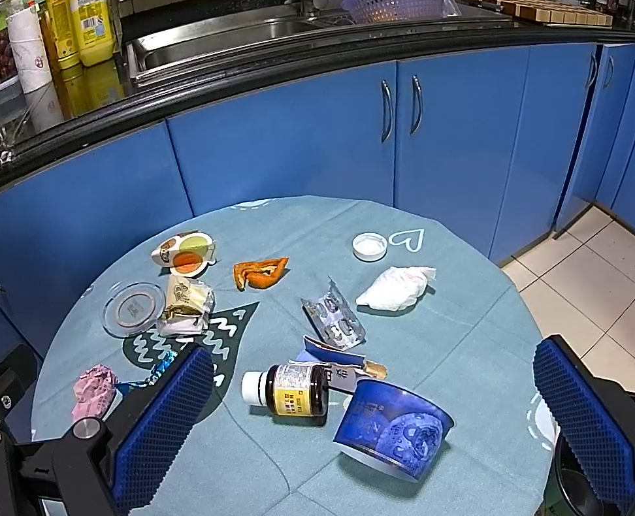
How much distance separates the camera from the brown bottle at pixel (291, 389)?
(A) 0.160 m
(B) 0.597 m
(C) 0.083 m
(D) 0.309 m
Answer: D
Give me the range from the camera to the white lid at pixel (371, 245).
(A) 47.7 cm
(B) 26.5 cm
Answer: A
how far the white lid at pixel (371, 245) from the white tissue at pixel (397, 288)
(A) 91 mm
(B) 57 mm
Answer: A
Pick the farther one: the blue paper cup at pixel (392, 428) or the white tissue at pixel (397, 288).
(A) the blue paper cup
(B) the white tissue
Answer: B
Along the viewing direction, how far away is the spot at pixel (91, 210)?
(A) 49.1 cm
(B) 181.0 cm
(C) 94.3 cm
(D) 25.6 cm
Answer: A
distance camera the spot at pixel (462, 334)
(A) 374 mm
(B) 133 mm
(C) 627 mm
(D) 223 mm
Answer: A
